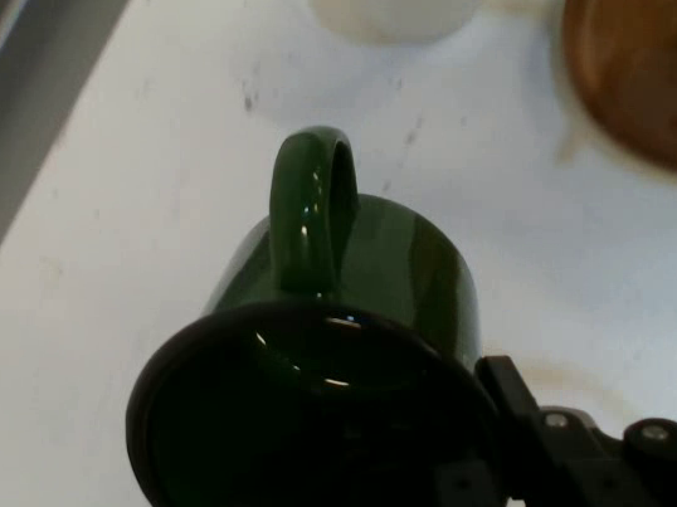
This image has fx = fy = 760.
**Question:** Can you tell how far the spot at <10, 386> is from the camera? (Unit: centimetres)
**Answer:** 44.2 cm

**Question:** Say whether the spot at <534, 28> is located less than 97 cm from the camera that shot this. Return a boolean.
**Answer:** true

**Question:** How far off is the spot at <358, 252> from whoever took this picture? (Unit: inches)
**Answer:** 6.5 in

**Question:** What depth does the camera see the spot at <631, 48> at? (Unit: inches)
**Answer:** 14.3 in

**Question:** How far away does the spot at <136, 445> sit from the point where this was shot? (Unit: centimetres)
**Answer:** 16.2 cm

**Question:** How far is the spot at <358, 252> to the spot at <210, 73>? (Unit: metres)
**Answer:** 0.310 m

